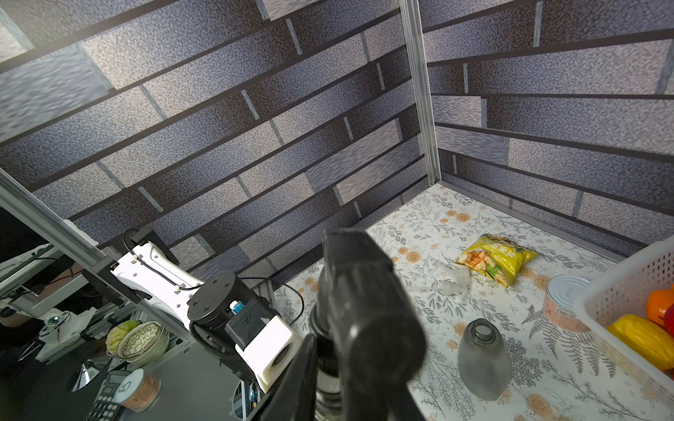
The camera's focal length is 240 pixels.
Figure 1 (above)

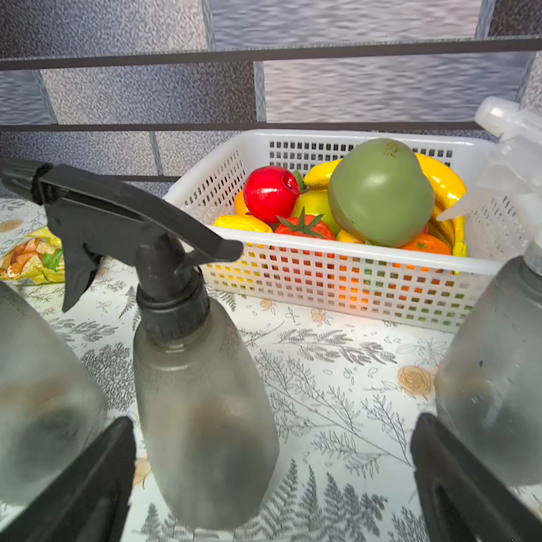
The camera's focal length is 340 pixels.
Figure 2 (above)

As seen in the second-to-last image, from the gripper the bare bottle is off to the right.
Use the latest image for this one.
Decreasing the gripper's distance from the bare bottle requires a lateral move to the left.
